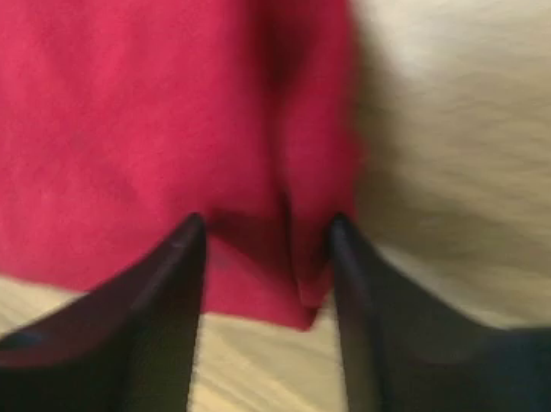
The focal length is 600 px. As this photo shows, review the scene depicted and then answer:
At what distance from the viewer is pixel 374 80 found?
0.138m

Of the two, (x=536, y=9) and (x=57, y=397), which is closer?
(x=57, y=397)

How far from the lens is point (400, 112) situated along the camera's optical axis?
13.7 centimetres

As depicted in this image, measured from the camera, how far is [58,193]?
0.178 metres

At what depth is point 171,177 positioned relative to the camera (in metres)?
0.149

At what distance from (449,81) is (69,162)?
107 millimetres

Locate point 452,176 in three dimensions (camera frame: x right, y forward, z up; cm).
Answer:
(4.1, 13.6, 0.7)

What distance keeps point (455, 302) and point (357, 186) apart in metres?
0.037

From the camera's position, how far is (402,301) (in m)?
0.091

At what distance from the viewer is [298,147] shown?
130 mm

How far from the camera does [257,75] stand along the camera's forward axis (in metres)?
0.128

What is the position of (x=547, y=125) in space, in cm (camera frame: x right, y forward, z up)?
(5.6, 12.0, 1.6)

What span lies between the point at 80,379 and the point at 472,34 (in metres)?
0.099

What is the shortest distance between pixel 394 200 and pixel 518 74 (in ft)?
0.142

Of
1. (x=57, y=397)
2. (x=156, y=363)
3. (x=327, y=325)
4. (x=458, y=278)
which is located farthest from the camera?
(x=327, y=325)

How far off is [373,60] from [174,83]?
4.7 cm

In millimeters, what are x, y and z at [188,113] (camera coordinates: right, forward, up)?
(-20, 139, 22)

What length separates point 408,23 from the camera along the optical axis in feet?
0.419

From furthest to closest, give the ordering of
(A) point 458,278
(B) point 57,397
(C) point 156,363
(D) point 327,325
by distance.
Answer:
(D) point 327,325 → (A) point 458,278 → (C) point 156,363 → (B) point 57,397

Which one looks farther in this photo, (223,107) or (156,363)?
(223,107)

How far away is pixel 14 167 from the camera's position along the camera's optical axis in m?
0.184

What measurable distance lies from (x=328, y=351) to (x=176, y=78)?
9.2 centimetres
